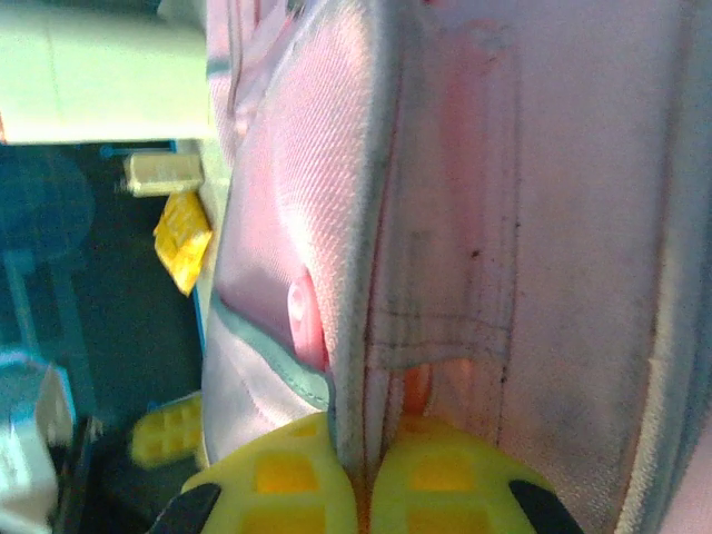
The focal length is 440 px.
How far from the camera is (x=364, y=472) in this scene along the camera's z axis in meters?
0.066

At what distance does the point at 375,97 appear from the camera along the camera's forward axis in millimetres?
78

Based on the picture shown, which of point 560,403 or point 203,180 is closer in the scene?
point 560,403

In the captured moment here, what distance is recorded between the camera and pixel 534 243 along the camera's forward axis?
0.102 metres

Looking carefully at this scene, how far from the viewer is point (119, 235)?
0.695 meters

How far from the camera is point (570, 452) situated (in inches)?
4.02

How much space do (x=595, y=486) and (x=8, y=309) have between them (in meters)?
0.770

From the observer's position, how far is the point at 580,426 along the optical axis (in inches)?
4.00

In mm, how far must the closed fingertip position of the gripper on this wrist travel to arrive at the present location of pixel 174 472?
175

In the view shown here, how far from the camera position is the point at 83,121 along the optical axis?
0.448 metres

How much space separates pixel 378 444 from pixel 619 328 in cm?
6.4

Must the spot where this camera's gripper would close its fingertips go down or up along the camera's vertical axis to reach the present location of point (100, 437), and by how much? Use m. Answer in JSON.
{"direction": "down", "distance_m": 0.058}

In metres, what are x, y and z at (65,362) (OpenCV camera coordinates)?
(-0.456, 0.141, 0.672)

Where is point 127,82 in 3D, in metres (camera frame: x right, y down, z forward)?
(-0.240, -0.196, 0.449)

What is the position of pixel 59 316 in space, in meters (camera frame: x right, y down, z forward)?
(-0.457, 0.069, 0.661)

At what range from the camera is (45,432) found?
0.194m

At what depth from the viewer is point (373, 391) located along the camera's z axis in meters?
0.075

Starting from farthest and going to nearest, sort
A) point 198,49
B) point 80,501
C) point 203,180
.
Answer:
point 203,180 → point 198,49 → point 80,501

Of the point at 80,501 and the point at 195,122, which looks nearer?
the point at 80,501

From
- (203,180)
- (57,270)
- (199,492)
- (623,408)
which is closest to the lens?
(199,492)

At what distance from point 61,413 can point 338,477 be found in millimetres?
222

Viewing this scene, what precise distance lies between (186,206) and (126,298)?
9.48 inches

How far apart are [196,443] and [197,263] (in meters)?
0.406

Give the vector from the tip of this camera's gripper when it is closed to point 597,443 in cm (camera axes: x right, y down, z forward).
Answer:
(5.4, 0.5, 0.7)

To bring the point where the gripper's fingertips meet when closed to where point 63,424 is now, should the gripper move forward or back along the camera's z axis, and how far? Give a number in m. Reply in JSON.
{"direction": "forward", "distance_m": 0.131}

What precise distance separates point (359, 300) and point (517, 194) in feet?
0.167

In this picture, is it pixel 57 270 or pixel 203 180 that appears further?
pixel 57 270
